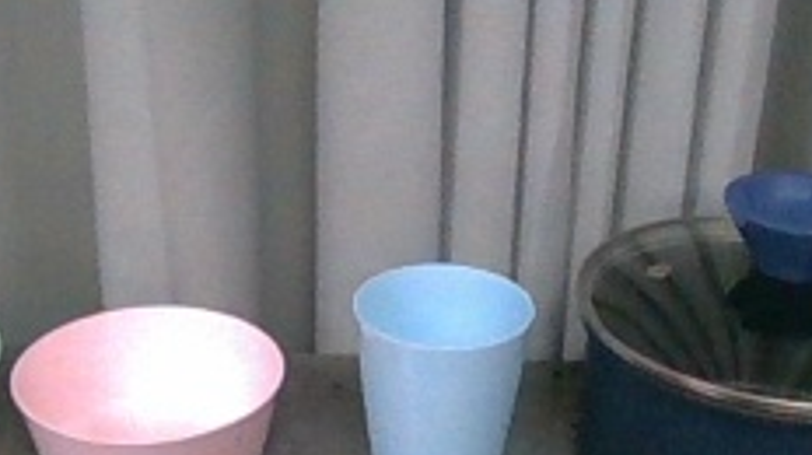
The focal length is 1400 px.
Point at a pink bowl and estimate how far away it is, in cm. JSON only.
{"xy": [148, 400], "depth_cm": 64.4}
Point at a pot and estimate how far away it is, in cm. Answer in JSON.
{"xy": [792, 372], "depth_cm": 52.2}
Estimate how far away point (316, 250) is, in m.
0.702
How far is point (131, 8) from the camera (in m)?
0.605
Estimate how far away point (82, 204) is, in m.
0.691
